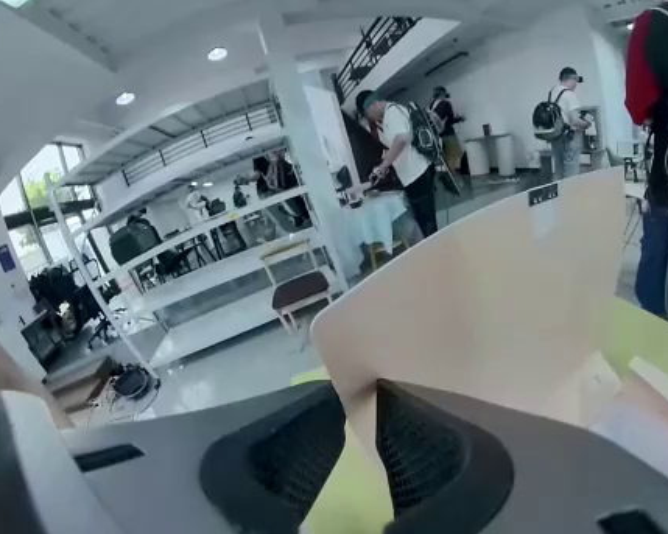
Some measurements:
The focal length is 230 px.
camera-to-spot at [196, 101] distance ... 128 centimetres
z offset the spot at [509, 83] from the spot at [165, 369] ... 72 centimetres
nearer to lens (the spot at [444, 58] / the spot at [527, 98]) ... the spot at [527, 98]
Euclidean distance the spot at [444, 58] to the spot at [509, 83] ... 145 centimetres
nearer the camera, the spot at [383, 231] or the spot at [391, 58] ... the spot at [383, 231]
